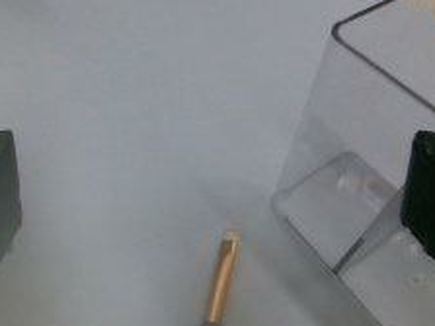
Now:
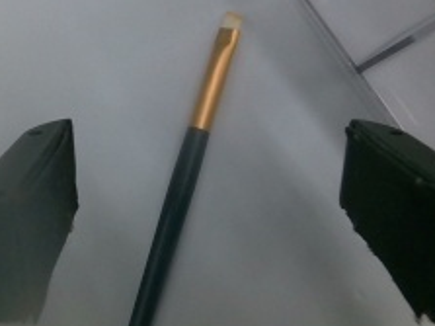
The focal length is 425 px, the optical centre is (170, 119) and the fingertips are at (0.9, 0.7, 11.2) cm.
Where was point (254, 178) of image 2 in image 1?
out of view
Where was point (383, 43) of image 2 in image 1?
[350, 250]
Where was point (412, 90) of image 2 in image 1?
[381, 288]
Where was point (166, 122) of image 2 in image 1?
[183, 317]
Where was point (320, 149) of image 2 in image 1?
out of view
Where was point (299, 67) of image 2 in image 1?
[288, 271]
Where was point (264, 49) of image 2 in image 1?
[259, 257]
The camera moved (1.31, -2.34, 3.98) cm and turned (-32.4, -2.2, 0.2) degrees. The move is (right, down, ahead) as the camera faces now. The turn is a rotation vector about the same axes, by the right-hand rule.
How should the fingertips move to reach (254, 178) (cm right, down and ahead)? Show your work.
In image 1: out of view, so can't triangulate
Depth by eye ≈ 13.8 cm
Right of the camera = (x - centre x) * depth / focal length = (254 - 170) * 13.8 / 425 = 2.7 cm
Down from the camera = (y - centre y) * depth / focal length = (178 - 119) * 13.8 / 425 = 1.9 cm
Offset = (right, down, depth) - fingertips = (2.7, 1.9, 13.8) - (0.9, 0.7, 11.2) = (1.8, 1.2, 2.6) cm
Would closing now pinch that exact spot? no
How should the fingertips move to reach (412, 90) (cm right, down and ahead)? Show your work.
In image 1: (381, 288)
Lens distortion: small
Without the rotation = (381, 288) rotated by (32.4, 2.2, -0.2) degrees = (390, 39)
Disparity in y = 39 - 90 = -51 px
Pixels from centre = 39 - 119 = -80 px
Depth = (focal length * move down - pixels from centre * move ahead) / disparity = (425 * (-2.34) - (-80) * 3.98) / (-51) = (-994.5 - (-318.4)) / (-51) = -676.1 / (-51) = 13.3 cm
Right of the camera = (x - centre x) * depth / focal length = (412 - 170) * 13.3 / 425 = 7.6 cm
Down from the camera = (y - centre y) * depth / focal length = (90 - 119) * 13.3 / 425 = -0.9 cm
Offset = (right, down, depth) - fingertips = (7.6, -0.9, 13.3) - (0.9, 0.7, 11.2) = (6.7, -1.6, 2.1) cm
Would closing now pinch that exact spot? no
